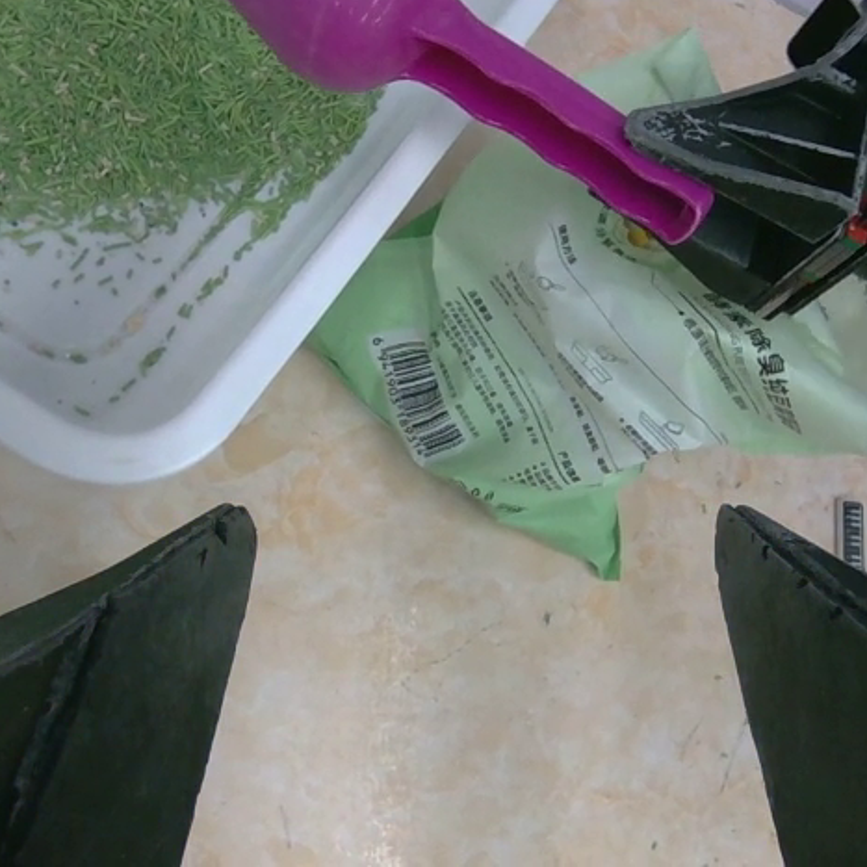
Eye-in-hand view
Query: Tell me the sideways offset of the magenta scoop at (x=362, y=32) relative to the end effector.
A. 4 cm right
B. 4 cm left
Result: B. 4 cm left
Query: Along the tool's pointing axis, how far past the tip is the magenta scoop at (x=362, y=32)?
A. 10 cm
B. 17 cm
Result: B. 17 cm
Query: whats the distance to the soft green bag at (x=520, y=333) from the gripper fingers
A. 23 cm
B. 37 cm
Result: A. 23 cm
